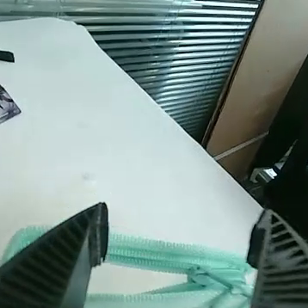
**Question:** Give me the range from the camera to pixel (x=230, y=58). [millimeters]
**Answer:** 1213 millimeters

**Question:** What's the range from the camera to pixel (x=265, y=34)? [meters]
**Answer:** 1.082 meters

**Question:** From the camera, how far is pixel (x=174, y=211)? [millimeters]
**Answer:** 483 millimeters

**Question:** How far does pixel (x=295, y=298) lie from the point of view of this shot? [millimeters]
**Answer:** 89 millimeters

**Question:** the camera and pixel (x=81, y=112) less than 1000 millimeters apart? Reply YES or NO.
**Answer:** YES

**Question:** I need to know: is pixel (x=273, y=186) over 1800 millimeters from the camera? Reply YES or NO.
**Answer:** NO

